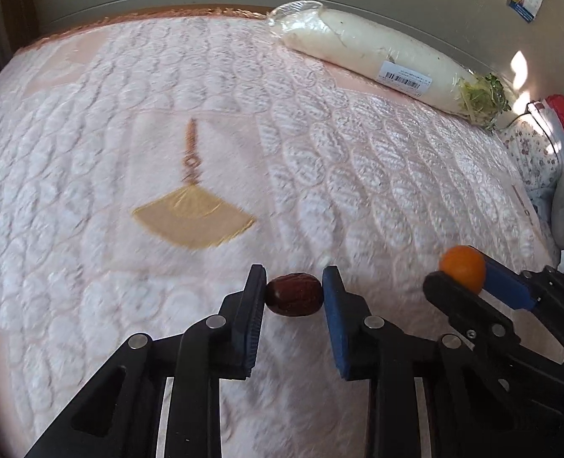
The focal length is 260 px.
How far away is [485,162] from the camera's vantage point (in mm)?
242

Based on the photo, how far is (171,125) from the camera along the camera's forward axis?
0.18 metres

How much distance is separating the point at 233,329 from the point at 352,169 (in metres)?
0.16

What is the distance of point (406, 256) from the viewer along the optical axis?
0.17 metres

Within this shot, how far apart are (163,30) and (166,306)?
32.7cm

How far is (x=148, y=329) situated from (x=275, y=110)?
0.614ft

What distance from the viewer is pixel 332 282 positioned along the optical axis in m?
0.11

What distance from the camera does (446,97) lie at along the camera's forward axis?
227 mm

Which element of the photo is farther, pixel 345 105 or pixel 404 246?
pixel 345 105

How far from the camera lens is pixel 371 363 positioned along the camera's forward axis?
0.219 feet

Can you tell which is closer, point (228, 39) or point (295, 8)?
point (295, 8)

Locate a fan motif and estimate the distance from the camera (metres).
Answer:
(193, 218), 0.151 metres

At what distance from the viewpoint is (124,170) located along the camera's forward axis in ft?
0.50

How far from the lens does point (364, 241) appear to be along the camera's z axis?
16.7 cm

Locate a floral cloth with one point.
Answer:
[531,152]

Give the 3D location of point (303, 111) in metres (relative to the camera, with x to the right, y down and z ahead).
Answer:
(0.018, -0.101, 0.207)

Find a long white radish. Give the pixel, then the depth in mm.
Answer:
[372,60], 217 mm

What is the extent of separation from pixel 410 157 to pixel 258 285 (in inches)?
7.43

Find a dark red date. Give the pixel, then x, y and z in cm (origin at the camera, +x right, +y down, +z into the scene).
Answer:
(294, 296), at (0.5, 3.0, 11.3)

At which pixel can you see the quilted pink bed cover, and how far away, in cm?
[338, 157], 19.3 cm

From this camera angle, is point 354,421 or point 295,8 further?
point 295,8

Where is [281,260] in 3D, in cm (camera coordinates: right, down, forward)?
(0.0, 1.8, 15.1)
